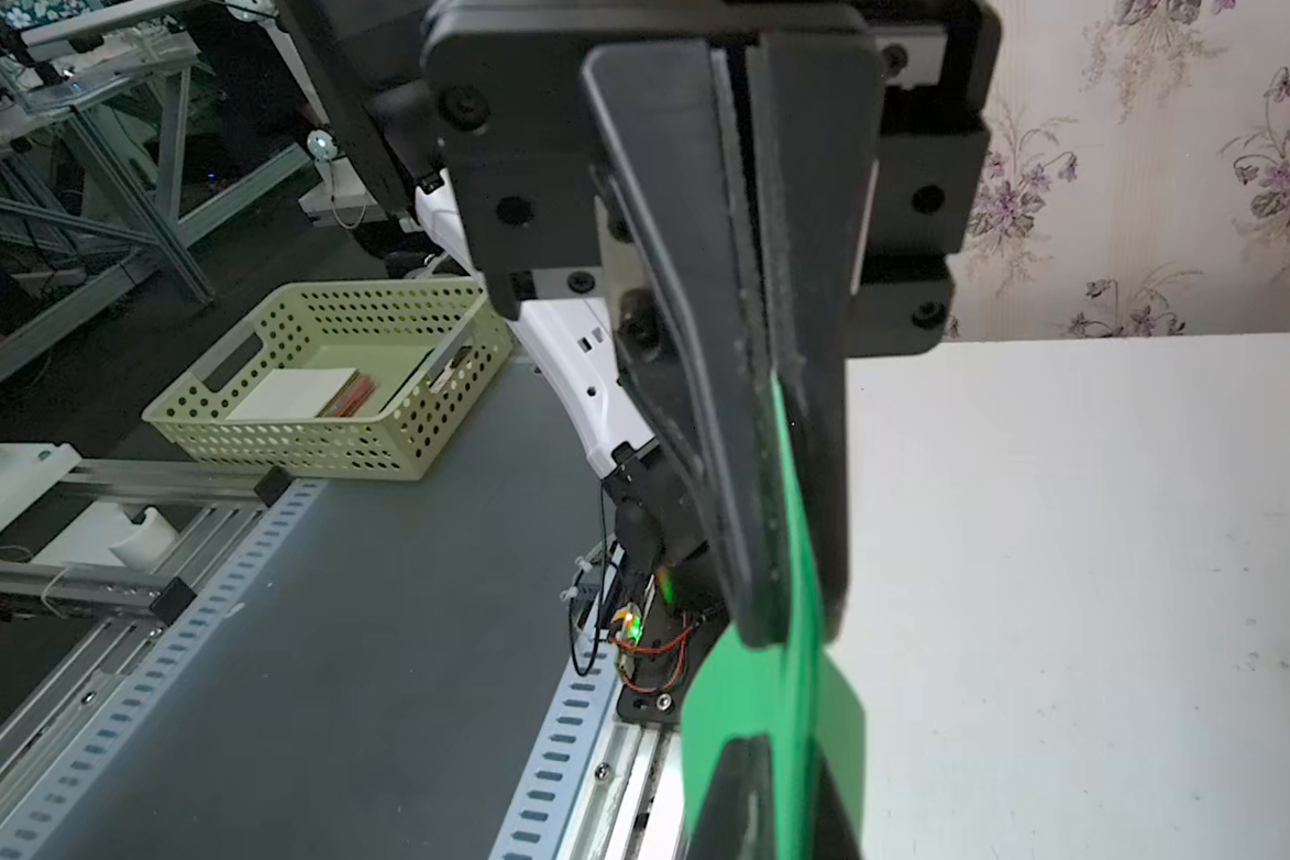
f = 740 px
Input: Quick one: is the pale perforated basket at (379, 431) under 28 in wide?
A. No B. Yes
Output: B
